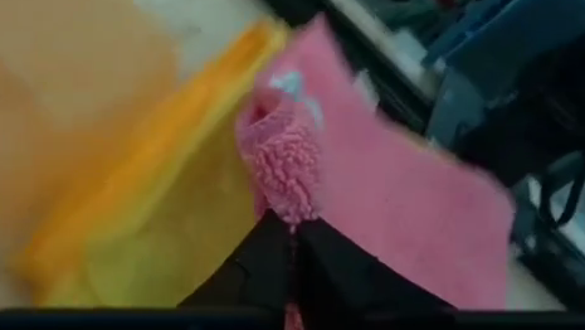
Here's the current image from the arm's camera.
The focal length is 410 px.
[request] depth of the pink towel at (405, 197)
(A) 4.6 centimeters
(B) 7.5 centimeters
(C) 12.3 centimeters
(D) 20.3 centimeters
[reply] (D)
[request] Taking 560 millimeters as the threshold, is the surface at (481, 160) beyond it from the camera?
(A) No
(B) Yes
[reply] (A)
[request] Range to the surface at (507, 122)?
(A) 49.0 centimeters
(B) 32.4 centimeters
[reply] (B)
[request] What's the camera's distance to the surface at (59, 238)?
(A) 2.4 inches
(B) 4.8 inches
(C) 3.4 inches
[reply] (B)
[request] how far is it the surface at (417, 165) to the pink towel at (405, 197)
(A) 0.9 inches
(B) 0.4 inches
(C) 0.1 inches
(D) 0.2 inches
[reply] (A)
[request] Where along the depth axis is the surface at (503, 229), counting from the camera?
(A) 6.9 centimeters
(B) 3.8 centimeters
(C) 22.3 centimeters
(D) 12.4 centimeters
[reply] (C)
